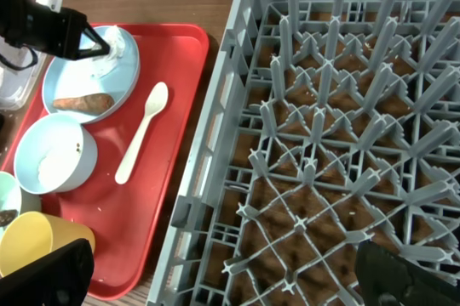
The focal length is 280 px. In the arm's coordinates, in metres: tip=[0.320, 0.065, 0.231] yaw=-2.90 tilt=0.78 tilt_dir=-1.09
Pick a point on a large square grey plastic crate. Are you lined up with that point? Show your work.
Large square grey plastic crate: pixel (344, 154)
Going straight down, the gripper lands at: (269, 248)
Offset right in the image ≈ 0.090 m
Offset up in the image ≈ 0.106 m
Image right, in the arm's axes = (cos(yaw), sin(yaw)) = (cos(-2.90), sin(-2.90)) = (-0.971, -0.239)
Image up, in the arm's axes = (-sin(yaw), cos(yaw)) = (0.239, -0.971)
Move = offset right × image right + offset up × image up = 0.090 × (-0.971, -0.239) + 0.106 × (0.239, -0.971) = (-0.062, -0.124) m
New position = tip + move = (0.320, 0.065) + (-0.062, -0.124) = (0.258, -0.059) m
Distance to move = √((-0.062)² + (-0.124)²) = 0.139 m
Lined up (within 0.02 m)? 0.139 ≥ 0.02, so no
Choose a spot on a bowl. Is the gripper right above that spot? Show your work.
Bowl: pixel (57, 150)
Going straight down, the gripper lands at: (269, 248)
Offset right in the image ≈ -0.328 m
Offset up in the image ≈ 0.143 m
Image right, in the arm's axes = (cos(yaw), sin(yaw)) = (cos(-2.90), sin(-2.90)) = (-0.971, -0.239)
Image up, in the arm's axes = (-sin(yaw), cos(yaw)) = (0.239, -0.971)
Move = offset right × image right + offset up × image up = -0.328 × (-0.971, -0.239) + 0.143 × (0.239, -0.971) = (0.353, -0.060) m
New position = tip + move = (0.320, 0.065) + (0.353, -0.060) = (0.673, 0.005) m
Distance to move = √(0.353² + (-0.060)²) = 0.358 m
Lined up (within 0.02 m)? 0.358 ≥ 0.02, so no
